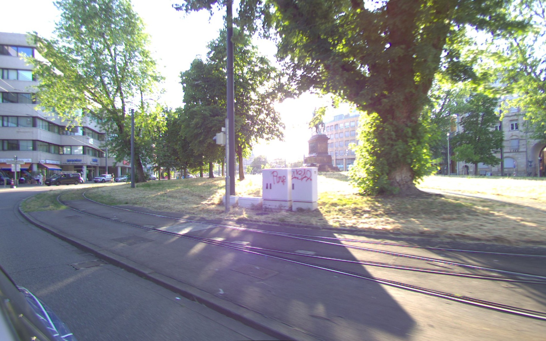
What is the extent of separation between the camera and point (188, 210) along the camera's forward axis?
10681mm

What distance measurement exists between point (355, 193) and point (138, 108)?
28.6 m

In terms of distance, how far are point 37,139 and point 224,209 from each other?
54.9 metres

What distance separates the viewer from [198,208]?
36.4 feet

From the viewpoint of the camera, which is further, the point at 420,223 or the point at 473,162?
the point at 473,162

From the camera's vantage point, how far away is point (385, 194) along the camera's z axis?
9855 millimetres

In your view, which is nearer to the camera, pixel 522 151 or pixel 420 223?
pixel 420 223

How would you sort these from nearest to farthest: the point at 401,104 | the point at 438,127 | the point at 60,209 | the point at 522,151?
1. the point at 401,104
2. the point at 438,127
3. the point at 60,209
4. the point at 522,151

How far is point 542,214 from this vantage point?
23.5ft

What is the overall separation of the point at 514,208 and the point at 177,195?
13.5m

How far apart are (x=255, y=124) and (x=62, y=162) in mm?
53301

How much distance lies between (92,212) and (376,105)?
11485 mm

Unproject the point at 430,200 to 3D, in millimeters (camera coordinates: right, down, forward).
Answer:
(4996, 920, 8733)

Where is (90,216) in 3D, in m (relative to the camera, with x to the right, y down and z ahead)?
(-6.50, 1.66, 10.31)

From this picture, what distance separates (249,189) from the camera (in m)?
15.6

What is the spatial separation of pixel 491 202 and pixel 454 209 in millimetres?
2272

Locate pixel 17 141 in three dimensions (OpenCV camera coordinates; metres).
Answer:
(-42.95, -4.68, 48.47)

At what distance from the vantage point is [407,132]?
9316 millimetres

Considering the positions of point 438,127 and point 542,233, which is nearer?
point 542,233

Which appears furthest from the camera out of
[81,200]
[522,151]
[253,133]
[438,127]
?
[522,151]

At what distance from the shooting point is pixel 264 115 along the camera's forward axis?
28.5 meters

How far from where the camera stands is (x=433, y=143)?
963 centimetres

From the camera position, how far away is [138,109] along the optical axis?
31.2m
